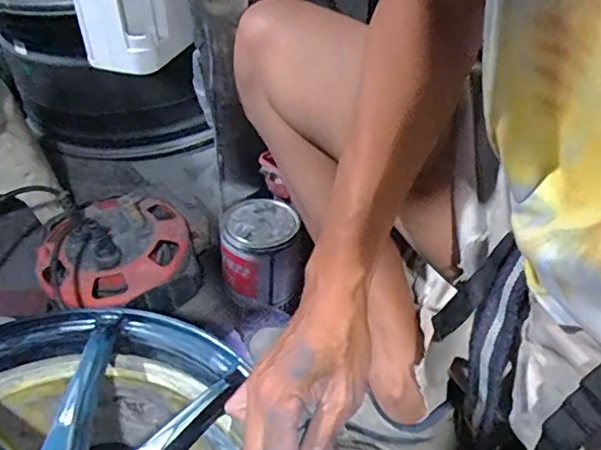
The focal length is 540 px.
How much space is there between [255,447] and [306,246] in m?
0.397

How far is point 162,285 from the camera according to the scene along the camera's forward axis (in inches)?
27.17

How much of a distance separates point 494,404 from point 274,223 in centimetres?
35.7

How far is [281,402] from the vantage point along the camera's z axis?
0.354 metres

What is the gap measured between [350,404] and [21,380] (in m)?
0.319

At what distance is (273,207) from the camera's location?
0.728m

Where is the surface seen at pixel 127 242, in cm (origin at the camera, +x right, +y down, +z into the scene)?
(-22.9, 2.3, 71.6)

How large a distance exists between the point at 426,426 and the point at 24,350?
1.274ft

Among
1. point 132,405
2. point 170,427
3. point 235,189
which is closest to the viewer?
point 170,427

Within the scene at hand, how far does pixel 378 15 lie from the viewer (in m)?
0.398

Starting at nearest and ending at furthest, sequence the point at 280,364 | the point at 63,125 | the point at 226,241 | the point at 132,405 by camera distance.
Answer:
1. the point at 280,364
2. the point at 132,405
3. the point at 226,241
4. the point at 63,125

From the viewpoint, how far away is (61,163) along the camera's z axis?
950 mm

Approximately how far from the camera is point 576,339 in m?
0.313

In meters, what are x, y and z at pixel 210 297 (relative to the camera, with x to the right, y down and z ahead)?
(-0.124, 0.100, 0.750)

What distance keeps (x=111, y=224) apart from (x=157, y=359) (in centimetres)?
30.3

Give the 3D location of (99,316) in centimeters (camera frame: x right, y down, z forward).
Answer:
(-18.7, 8.5, 50.3)

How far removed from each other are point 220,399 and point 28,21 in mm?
675

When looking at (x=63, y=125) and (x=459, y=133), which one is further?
(x=63, y=125)

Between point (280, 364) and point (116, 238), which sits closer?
point (280, 364)

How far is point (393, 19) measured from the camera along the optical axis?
1.263 feet

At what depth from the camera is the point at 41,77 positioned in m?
0.888

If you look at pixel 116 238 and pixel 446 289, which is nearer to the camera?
pixel 446 289

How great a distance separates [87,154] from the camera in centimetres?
97.3
